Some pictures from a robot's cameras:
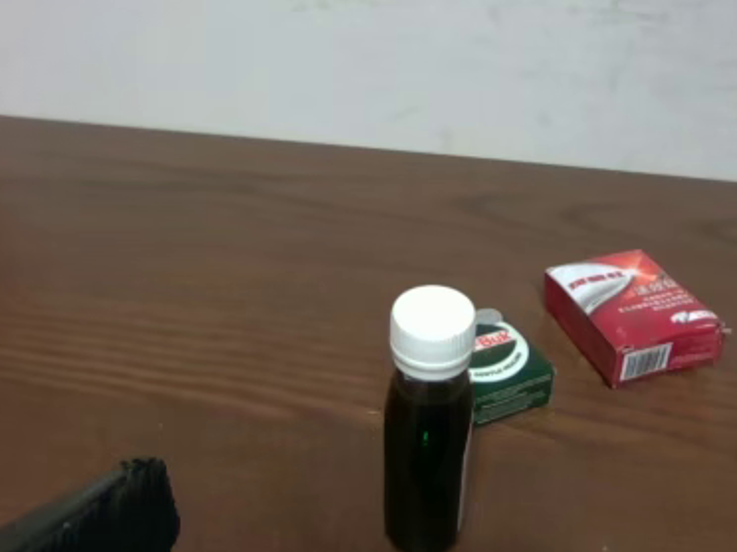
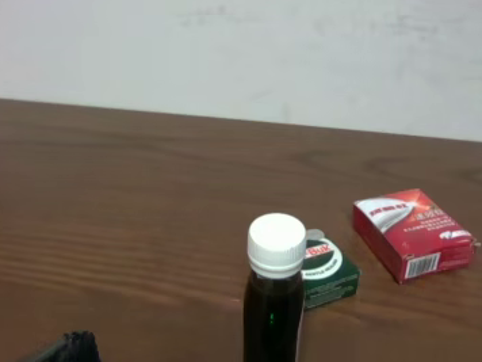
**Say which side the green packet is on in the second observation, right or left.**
right

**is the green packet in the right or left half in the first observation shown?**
right

